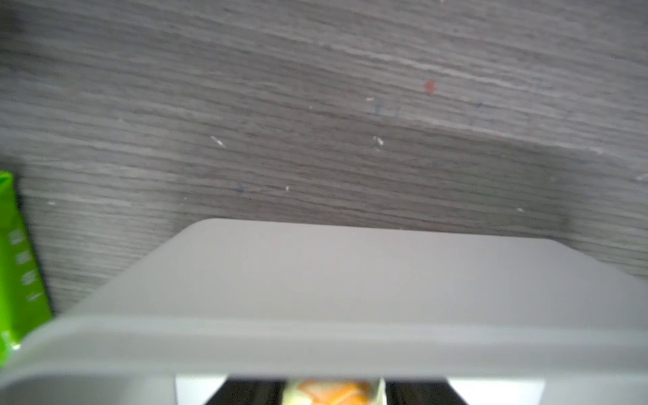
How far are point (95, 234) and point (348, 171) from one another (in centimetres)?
10.1

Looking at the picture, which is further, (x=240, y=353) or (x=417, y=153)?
(x=417, y=153)

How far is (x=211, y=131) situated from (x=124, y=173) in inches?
1.41

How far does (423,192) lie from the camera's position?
0.091 metres

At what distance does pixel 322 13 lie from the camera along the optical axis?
0.075m

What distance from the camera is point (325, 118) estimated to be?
0.272ft

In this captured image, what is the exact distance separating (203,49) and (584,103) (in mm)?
141

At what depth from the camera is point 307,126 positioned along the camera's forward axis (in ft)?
0.273

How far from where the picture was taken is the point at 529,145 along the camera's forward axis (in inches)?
3.48

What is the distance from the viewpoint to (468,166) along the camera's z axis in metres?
0.089

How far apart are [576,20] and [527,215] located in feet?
0.222

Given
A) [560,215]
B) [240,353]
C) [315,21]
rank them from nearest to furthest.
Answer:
[240,353], [315,21], [560,215]

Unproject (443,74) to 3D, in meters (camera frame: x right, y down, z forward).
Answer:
(0.042, -0.041, 0.081)

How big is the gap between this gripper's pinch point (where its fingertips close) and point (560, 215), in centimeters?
10.8

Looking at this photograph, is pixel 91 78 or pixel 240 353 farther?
pixel 91 78

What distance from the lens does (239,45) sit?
0.076 m

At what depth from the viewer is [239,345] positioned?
4.0 centimetres

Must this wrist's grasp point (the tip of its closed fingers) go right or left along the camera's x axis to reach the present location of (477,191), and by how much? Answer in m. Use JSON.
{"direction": "right", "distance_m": 0.061}

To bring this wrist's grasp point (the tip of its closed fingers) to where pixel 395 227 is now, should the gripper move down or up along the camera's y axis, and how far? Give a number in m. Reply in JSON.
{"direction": "up", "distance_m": 0.038}

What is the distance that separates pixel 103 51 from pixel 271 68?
5.5 centimetres

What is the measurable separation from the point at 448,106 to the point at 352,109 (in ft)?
0.117

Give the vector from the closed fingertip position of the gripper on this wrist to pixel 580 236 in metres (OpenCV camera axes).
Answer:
(0.111, -0.034, 0.003)

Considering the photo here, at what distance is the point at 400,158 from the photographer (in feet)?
0.287

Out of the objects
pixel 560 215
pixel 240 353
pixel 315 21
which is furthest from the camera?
pixel 560 215

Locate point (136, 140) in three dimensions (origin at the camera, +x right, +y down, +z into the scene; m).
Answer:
(-0.068, -0.019, 0.081)

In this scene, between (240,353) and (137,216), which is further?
(137,216)

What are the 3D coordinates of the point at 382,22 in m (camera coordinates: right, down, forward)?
(0.019, -0.055, 0.077)
